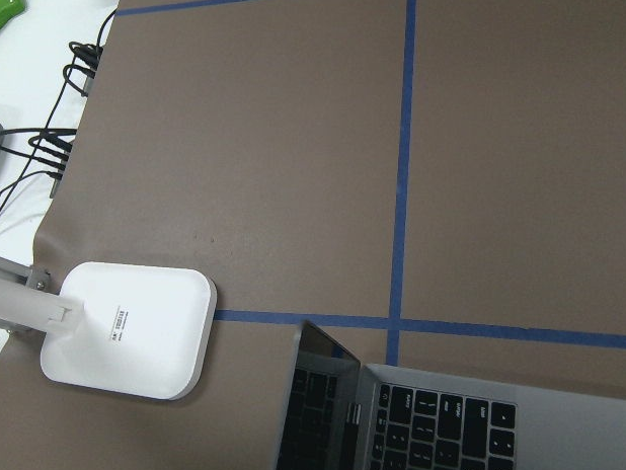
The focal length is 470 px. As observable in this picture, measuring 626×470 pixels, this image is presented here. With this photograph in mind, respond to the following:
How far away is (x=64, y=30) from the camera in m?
0.754

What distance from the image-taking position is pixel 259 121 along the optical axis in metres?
0.514

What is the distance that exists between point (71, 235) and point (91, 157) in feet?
0.325

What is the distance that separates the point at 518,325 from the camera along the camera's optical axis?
0.374 m

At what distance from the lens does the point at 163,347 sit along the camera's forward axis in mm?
431

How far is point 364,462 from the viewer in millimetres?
365

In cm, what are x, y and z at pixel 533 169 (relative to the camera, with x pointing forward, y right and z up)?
(41.5, 19.5, 5.8)

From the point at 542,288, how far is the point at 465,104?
0.622 feet

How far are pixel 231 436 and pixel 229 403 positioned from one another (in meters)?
0.026

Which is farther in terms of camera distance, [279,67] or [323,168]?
[279,67]

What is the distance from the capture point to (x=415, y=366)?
1.253ft

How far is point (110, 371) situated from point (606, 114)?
0.505m

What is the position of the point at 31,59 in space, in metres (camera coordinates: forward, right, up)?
(0.762, -0.456, 0.286)

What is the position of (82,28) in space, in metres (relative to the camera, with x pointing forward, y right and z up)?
(0.740, -0.363, 0.325)

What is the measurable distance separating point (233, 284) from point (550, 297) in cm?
27.7

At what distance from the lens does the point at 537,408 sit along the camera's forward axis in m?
0.349

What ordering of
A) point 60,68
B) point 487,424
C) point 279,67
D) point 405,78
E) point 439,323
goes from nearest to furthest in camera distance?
point 487,424 → point 439,323 → point 405,78 → point 279,67 → point 60,68

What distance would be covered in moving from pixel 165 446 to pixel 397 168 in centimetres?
32.8

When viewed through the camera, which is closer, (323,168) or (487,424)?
(487,424)

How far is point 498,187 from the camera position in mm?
418

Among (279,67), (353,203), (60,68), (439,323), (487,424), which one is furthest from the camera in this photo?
(60,68)

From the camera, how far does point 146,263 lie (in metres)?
0.486

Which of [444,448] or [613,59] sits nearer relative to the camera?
[444,448]
